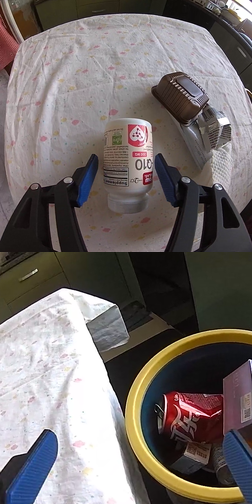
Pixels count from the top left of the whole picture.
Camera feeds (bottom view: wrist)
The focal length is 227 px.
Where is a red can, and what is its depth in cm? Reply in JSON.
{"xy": [190, 419], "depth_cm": 27.0}
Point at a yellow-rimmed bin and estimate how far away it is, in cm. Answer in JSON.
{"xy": [223, 415], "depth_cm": 26.2}
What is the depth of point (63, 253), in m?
1.35
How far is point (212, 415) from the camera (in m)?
0.27
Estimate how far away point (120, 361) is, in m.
1.38
